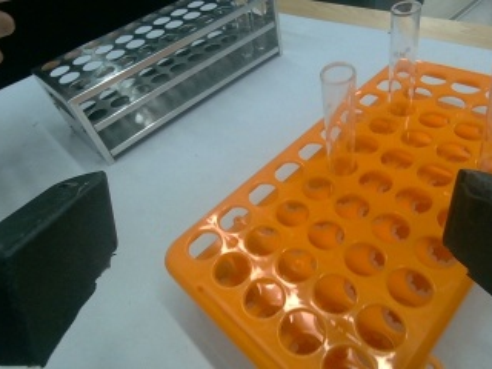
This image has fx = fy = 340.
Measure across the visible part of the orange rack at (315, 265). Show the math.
Real size ≈ 12.9 cm
Edge pixels: (300, 139), (449, 319)
Size in the image = √((449 - 300)² + (319 - 139)²) = 234 px
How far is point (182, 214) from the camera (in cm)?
26.1
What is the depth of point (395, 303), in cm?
13.8
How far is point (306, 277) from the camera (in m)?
0.156
